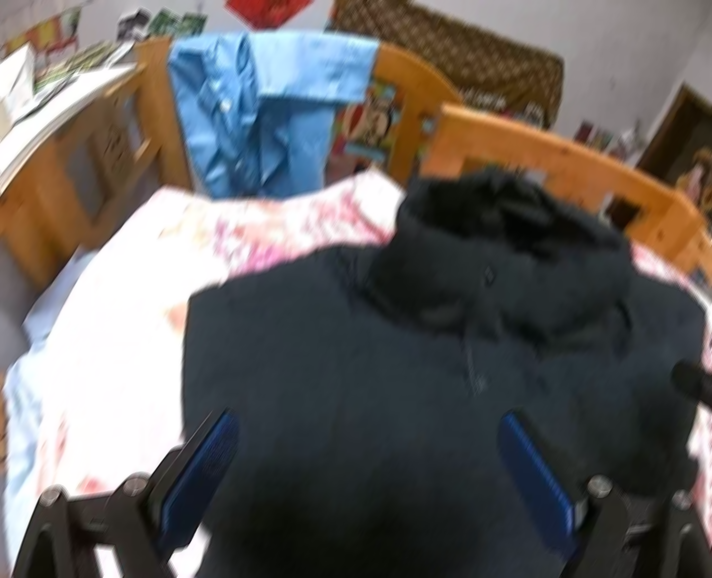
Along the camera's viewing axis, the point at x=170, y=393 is 21.4 centimeters out.
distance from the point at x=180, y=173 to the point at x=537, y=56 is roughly 205.2 centimeters
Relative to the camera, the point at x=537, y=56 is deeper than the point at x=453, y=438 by 128.5 centimeters.
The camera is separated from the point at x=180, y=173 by 77.5 centimeters.
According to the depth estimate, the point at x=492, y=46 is 148.0 centimeters from the camera.
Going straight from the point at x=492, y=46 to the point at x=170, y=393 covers 217.2 centimeters.
